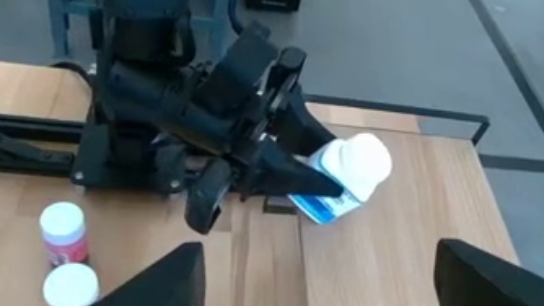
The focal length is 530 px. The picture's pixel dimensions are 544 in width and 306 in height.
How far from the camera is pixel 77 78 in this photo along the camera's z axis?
28.83 inches

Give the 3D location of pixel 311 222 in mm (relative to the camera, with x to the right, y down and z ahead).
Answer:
(34, 59, 444)

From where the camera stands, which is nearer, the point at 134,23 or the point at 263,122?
the point at 134,23

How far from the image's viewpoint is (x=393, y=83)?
1.94 m

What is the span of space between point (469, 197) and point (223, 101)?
256 millimetres

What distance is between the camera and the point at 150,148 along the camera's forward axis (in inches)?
23.48

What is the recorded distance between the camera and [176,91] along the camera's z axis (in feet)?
1.35

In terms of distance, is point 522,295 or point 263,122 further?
point 263,122

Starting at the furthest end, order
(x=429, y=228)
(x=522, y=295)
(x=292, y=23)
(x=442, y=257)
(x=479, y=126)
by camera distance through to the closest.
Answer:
1. (x=292, y=23)
2. (x=479, y=126)
3. (x=429, y=228)
4. (x=442, y=257)
5. (x=522, y=295)

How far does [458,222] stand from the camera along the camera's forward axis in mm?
469

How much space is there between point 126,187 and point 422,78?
161.7cm

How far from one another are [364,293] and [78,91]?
1.622 feet

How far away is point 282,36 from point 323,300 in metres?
1.72

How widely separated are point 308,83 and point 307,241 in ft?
4.76

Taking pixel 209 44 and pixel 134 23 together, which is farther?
pixel 209 44

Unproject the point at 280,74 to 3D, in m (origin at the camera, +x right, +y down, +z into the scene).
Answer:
(0.008, -0.067, 0.449)

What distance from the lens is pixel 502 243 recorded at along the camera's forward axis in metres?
0.46

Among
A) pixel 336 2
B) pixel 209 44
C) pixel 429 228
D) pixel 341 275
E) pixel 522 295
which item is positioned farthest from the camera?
pixel 336 2

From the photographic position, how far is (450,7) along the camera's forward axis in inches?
95.51

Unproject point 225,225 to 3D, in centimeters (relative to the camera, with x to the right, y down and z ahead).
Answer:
(-5.3, 8.4, 60.4)

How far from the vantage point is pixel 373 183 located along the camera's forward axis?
1.410 feet

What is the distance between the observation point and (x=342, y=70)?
193.9cm

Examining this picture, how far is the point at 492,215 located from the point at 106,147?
42.4 cm
